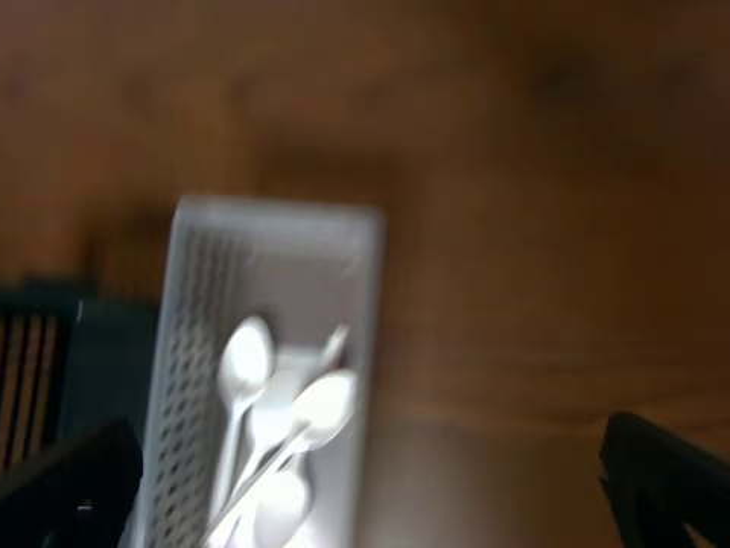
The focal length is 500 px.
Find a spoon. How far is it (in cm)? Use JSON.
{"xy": [245, 364], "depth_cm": 37.1}
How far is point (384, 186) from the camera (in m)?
0.386
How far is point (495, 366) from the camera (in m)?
0.364
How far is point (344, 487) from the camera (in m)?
0.368
